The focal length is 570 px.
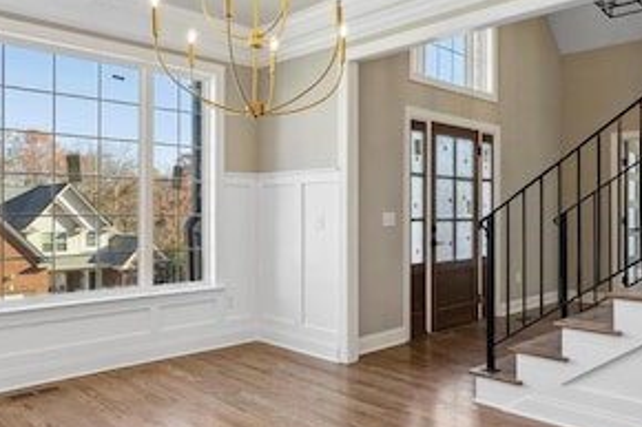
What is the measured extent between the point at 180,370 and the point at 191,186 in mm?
1583

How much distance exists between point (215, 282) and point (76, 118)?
1.78m

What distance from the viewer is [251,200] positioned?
5197 mm

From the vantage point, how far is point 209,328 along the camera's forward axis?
15.7 feet

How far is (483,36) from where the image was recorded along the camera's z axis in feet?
21.4

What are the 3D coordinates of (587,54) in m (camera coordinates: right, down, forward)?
(3.31, -2.00, 7.47)

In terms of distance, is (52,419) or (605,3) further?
(605,3)

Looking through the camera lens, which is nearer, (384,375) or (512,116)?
(384,375)

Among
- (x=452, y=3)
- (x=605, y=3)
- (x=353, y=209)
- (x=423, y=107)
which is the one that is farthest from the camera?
(x=605, y=3)

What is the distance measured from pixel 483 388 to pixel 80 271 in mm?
2936

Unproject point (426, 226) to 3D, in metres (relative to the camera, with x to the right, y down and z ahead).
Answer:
(1.00, 0.13, 5.68)

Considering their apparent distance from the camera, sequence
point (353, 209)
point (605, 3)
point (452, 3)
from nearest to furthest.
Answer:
point (452, 3) → point (353, 209) → point (605, 3)

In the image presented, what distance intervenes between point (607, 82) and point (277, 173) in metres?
4.61

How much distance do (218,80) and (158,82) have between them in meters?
0.55

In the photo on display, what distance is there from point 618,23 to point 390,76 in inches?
138

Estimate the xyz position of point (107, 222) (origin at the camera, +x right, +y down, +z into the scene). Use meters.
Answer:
(-1.68, 0.07, 4.27)

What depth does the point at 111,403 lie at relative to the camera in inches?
134

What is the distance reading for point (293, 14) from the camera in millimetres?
4658

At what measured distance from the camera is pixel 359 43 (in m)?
4.39

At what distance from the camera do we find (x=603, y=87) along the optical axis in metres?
7.30

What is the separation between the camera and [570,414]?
3.26 meters

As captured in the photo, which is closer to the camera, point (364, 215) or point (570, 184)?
point (364, 215)

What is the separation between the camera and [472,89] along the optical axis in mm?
6256
